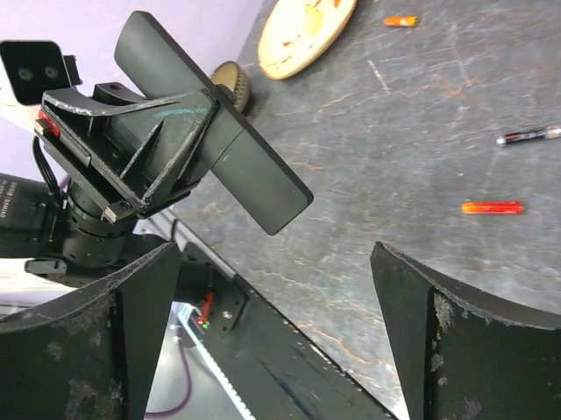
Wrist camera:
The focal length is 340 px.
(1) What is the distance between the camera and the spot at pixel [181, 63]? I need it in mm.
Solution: 192 mm
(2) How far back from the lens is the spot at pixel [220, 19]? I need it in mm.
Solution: 709 mm
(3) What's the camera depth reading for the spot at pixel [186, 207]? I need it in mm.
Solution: 661 mm
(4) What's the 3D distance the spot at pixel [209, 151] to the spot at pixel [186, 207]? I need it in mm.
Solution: 481 mm
